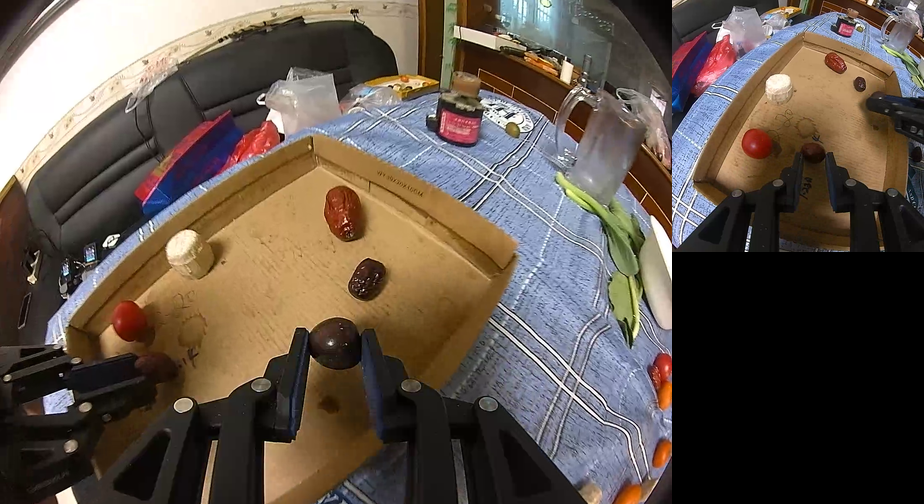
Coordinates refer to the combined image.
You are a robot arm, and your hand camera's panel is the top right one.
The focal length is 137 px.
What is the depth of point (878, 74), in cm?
25.6
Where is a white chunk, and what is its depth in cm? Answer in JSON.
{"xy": [778, 90], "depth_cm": 15.0}
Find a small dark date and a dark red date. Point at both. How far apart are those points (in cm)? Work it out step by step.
Small dark date: pixel (860, 84), depth ~ 20.9 cm
Dark red date: pixel (813, 152), depth ~ 12.4 cm
Offset across the image ~ 11.6 cm
Depth offset = 20.9 - 12.4 = 8.5 cm
Total distance = sqrt(offset across the image**2 + depth offset**2) = sqrt(11.6**2 + 8.5**2) = 14.4 cm
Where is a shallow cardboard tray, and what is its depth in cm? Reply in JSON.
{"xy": [733, 113], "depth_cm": 12.5}
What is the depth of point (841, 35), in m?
0.339
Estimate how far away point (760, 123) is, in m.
0.154
